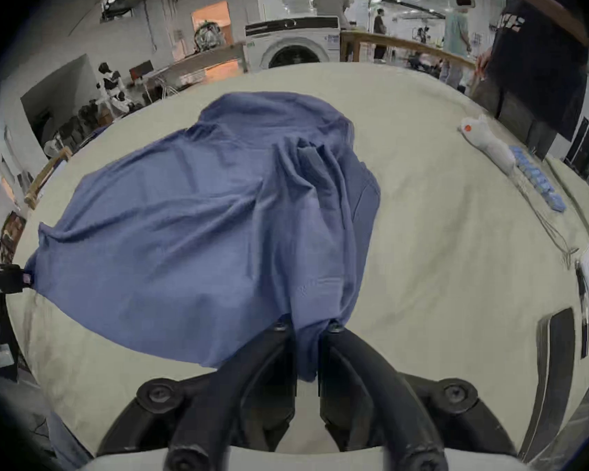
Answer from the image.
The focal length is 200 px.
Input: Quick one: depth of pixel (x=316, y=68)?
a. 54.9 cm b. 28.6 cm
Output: a. 54.9 cm
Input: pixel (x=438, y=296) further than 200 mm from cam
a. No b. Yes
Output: a. No
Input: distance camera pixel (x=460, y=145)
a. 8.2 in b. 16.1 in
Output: a. 8.2 in
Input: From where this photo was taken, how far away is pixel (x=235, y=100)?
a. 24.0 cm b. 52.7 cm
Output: a. 24.0 cm
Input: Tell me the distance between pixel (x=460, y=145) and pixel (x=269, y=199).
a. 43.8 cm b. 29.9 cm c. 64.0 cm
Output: b. 29.9 cm
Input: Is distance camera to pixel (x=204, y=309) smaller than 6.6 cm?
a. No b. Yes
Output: a. No
